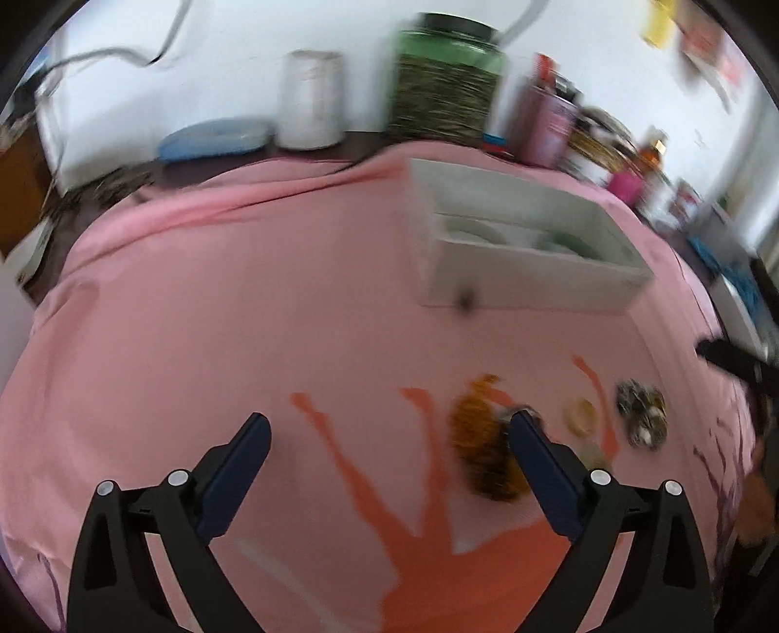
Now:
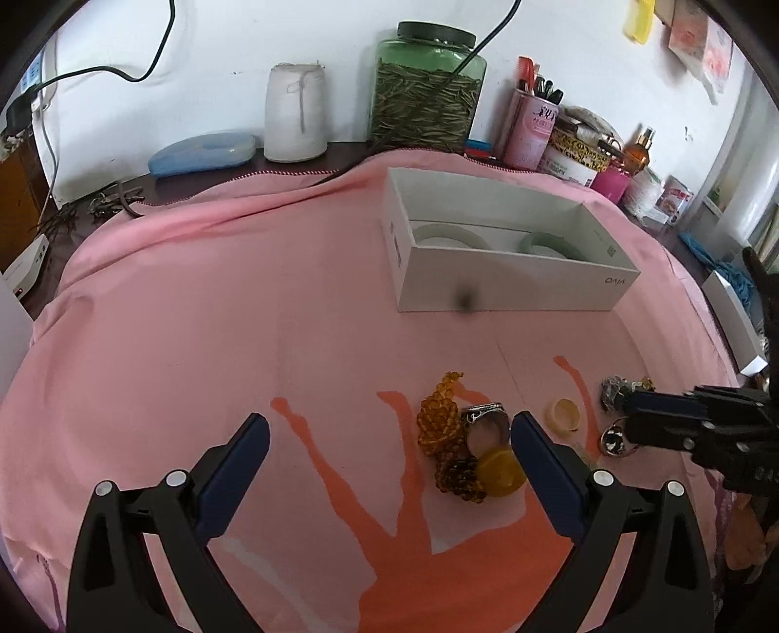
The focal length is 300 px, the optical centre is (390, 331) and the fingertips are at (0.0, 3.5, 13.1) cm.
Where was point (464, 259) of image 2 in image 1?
[488, 255]
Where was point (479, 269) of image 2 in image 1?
[503, 266]
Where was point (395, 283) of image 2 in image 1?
[418, 277]
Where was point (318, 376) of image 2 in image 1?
[339, 370]
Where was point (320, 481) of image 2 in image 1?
[342, 481]
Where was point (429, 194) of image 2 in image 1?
[452, 188]
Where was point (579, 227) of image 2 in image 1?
[595, 227]
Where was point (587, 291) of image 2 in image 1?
[603, 292]
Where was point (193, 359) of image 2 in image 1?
[203, 351]
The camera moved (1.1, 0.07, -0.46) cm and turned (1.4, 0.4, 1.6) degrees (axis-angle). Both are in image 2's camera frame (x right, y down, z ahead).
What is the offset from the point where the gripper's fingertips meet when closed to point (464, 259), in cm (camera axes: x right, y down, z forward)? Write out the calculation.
Match in image 1: (488, 255)
Lens distortion: too large to triangulate
Depth ≈ 14.2 cm
Right of the camera ≈ 3.6 cm
Down from the camera ≈ -3.6 cm
Offset = (right, down, depth) − fingertips = (3.6, -3.6, 14.2) − (0.0, 3.5, 13.1) = (3.6, -7.1, 1.1) cm
Would closing now pinch that exact spot? no
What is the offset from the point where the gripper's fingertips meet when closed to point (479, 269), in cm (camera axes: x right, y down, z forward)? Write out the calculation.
Match in image 1: (503, 266)
Lens distortion: too large to triangulate
Depth ≈ 14.9 cm
Right of the camera ≈ 4.6 cm
Down from the camera ≈ -3.2 cm
Offset = (right, down, depth) − fingertips = (4.6, -3.2, 14.9) − (0.0, 3.5, 13.1) = (4.6, -6.7, 1.8) cm
Would closing now pinch that exact spot? no
